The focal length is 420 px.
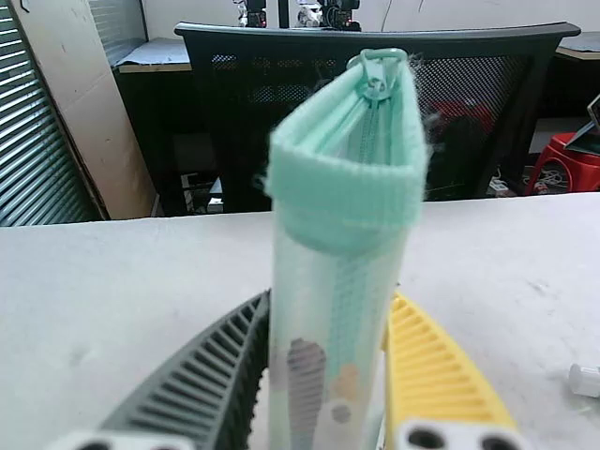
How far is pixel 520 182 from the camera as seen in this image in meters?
1.993

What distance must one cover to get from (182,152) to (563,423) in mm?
1516

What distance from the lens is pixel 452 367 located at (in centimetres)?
10.1

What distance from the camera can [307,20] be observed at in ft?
4.421

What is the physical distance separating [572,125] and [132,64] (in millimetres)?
1937

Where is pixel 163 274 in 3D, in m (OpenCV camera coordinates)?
(-0.126, 0.044, 0.389)

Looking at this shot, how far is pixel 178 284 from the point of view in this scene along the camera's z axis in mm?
376

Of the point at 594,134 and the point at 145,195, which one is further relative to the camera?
the point at 594,134

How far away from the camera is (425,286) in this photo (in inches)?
14.60

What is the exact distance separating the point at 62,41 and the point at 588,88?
2073mm

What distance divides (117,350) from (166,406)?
0.832 ft

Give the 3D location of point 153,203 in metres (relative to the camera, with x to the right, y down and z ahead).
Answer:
(-0.442, -0.067, 1.272)

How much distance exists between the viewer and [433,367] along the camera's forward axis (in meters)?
0.101

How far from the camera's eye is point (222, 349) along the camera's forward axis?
0.107m

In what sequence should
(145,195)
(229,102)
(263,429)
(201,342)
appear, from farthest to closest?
1. (145,195)
2. (229,102)
3. (263,429)
4. (201,342)

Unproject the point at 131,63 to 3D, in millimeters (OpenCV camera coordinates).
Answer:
(-496, -479, 1251)

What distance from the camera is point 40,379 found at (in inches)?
11.42

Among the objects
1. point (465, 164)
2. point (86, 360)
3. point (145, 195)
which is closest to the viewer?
point (86, 360)

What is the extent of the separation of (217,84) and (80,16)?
0.718 m

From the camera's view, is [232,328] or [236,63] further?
[236,63]

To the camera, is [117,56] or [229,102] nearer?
[229,102]

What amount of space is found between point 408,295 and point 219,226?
8.37 inches

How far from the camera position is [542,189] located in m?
1.840
